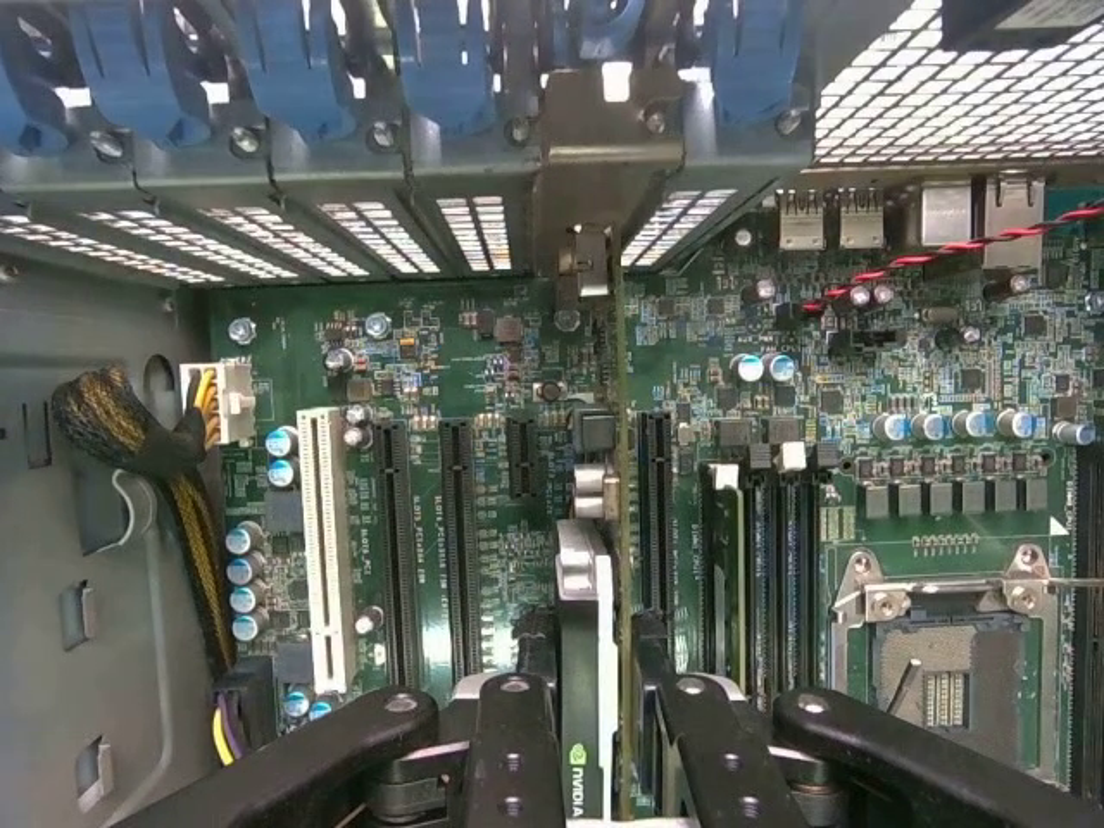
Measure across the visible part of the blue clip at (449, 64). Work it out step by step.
Actual size ≈ 1.1 cm
Edge pixels: (400, 71), (487, 60)
Size in pixels = √((487 − 400)² + (71 − 60)²) = 88 px
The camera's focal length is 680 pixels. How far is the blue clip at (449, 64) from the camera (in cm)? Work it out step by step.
Depth = focal length × actual size ÷ size in pixels = 680 × 1.1 ÷ 88 = 8.5 cm
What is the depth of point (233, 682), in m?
0.200
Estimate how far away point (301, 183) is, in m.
0.104
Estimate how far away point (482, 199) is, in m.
0.118
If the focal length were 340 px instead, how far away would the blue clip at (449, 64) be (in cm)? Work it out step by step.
Depth = focal length × actual size ÷ size in pixels = 340 × 1.1 ÷ 88 = 4.3 cm
